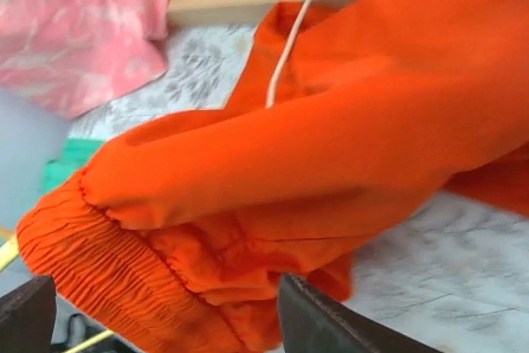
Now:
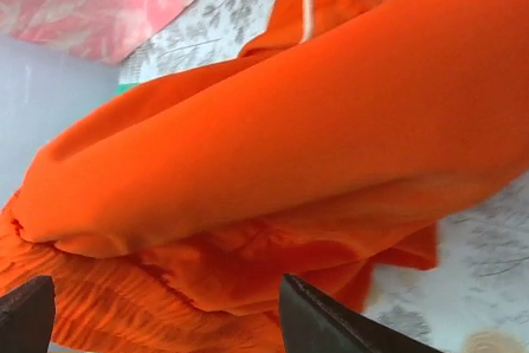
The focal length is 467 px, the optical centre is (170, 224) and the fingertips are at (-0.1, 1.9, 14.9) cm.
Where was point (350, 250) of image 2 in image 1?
[299, 263]
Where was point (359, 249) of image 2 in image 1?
[305, 262]
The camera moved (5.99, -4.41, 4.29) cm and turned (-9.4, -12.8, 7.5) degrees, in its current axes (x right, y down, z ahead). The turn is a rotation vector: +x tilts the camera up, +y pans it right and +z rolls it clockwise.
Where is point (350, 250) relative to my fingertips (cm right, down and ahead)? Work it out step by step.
In image 1: (299, 263)
Lens distortion: small
Corrected for the turn = (299, 263) rotated by (9.4, 12.8, -7.5) degrees = (421, 160)
Shift in y = 160 - 250 = -90 px
Pixels from centre = 160 - 224 = -64 px
Depth = (focal length * move down - pixels from centre * move ahead) / shift = (467 * (-4.41) - (-64) * 4.29) / (-90) = (-2059.47 - (-274.56)) / (-90) = -1784.91 / (-90) = 19.8 cm
Right of the camera = (x - centre x) * depth / focal length = (350 - 170) * 19.8 / 467 = 7.6 cm
Down from the camera = (y - centre y) * depth / focal length = (250 - 224) * 19.8 / 467 = 1.1 cm
From the fingertips = (right, down, depth) - fingertips = (7.6, 1.1, 19.8) - (-0.1, 1.9, 14.9) = (7.7, -0.8, 4.9) cm
Is that point where the fingertips would close? no
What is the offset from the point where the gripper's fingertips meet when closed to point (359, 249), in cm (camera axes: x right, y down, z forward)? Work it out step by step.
In image 1: (305, 262)
Lens distortion: small
Corrected for the turn = (305, 262) rotated by (9.4, 12.8, -7.5) degrees = (428, 158)
Shift in y = 158 - 249 = -91 px
Pixels from centre = 158 - 224 = -66 px
Depth = (focal length * move down - pixels from centre * move ahead) / shift = (467 * (-4.41) - (-66) * 4.29) / (-91) = (-2059.47 - (-283.14)) / (-91) = -1776.33 / (-91) = 19.5 cm
Right of the camera = (x - centre x) * depth / focal length = (359 - 170) * 19.5 / 467 = 7.9 cm
Down from the camera = (y - centre y) * depth / focal length = (249 - 224) * 19.5 / 467 = 1.0 cm
From the fingertips = (right, down, depth) - fingertips = (7.9, 1.0, 19.5) - (-0.1, 1.9, 14.9) = (8.0, -0.9, 4.6) cm
Is that point where the fingertips would close? no
